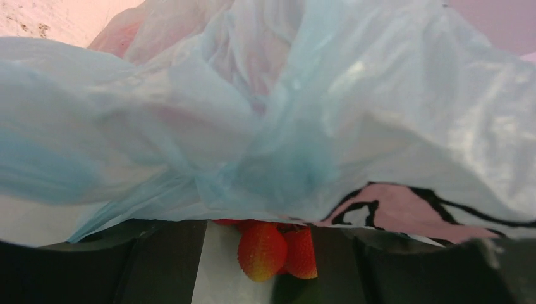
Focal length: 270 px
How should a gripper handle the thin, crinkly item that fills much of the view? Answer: Pinch a fold of it gently and lift slowly so that it doesn't tear or snag.
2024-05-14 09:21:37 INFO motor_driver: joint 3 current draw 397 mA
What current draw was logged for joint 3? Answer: The logged current draw for joint 3 was 397 mA.
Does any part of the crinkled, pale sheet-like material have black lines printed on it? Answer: Yes, there are black lines printed on part of it.
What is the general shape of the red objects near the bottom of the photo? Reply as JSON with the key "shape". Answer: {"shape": "rounded"}
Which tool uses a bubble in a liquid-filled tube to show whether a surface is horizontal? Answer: A spirit level
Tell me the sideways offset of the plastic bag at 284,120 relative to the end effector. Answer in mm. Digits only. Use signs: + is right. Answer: +10
